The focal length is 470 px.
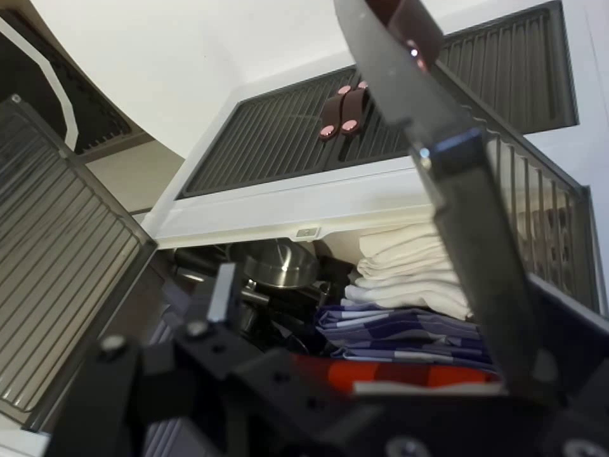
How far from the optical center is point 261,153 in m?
0.518

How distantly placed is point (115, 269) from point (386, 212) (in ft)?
0.888

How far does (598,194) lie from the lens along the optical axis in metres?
0.280

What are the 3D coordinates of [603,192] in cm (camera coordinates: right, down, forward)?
(17.3, -2.1, 28.0)

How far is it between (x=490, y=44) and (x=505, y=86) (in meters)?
0.081

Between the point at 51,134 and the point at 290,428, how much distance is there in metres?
0.416

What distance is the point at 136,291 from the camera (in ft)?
1.540

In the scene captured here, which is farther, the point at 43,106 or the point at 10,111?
the point at 43,106

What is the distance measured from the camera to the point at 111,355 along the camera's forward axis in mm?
101

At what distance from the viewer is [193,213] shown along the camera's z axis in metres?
0.482

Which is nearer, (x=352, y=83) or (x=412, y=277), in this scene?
(x=412, y=277)

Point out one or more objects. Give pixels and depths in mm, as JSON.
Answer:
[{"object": "metal pot", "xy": [282, 263], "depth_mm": 488}]

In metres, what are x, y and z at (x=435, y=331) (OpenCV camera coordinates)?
(0.099, 0.078, 0.359)

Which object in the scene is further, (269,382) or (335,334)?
(335,334)

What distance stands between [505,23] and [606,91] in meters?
0.167

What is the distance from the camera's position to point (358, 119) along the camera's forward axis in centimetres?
45.9

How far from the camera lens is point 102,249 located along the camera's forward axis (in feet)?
1.439

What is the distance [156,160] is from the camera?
1.708m
